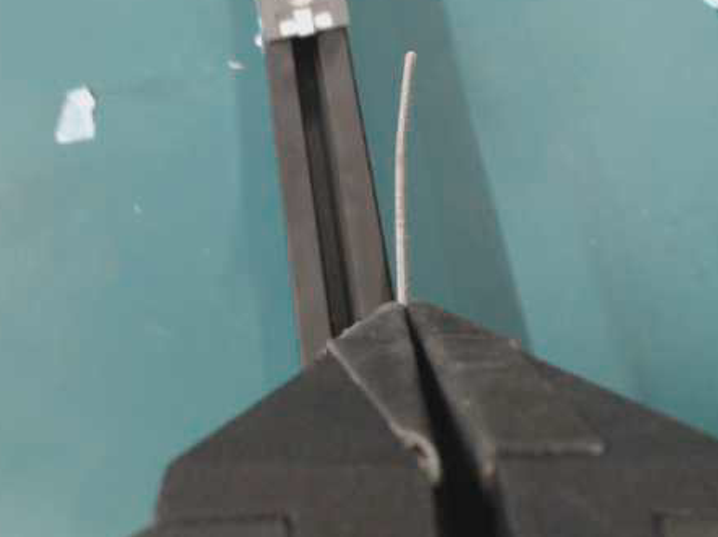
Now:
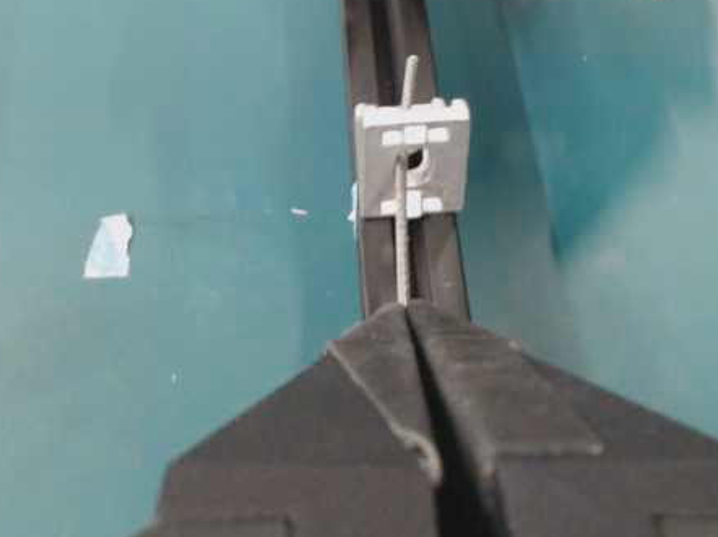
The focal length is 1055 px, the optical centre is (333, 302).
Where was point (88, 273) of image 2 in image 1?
[60, 139]
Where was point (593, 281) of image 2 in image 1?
[492, 86]
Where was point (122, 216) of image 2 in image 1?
[84, 90]
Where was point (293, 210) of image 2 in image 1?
[229, 64]
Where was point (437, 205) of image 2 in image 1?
[327, 21]
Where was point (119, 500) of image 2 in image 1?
[99, 312]
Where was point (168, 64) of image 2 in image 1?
out of view
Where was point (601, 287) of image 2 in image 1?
[499, 91]
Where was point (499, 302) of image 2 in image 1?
[411, 115]
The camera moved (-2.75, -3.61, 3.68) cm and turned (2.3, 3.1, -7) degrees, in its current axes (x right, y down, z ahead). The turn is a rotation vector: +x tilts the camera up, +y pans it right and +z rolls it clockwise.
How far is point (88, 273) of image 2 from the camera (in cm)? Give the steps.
Match in image 1: (60, 139)
Lens distortion: small
Without the rotation = (60, 139) rotated by (-2.3, -3.1, 7) degrees = (20, 144)
Parallax in y = 144 - 273 = -129 px
Pixels from centre = 144 - 302 = -158 px
Depth = (focal length * move down - pixels from centre * move ahead) / parallax = (1055 * (-3.61) - (-158) * 3.68) / (-129) = (-3808.55 - (-581.44)) / (-129) = -3227.11 / (-129) = 25.0 cm
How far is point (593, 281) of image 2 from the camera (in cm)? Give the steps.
Match in image 1: (492, 86)
Lens distortion: small
Without the rotation = (492, 86) rotated by (-2.3, -3.1, 7) degrees = (455, 148)
Parallax in x = 455 - 593 = -138 px
Pixels from centre = 455 - 333 = 122 px
Depth = (focal length * move right - pixels from centre * move ahead) / parallax = (1055 * (-2.75) - 122 * 3.68) / (-138) = (-2901.25 - 448.96) / (-138) = -3350.21 / (-138) = 24.3 cm
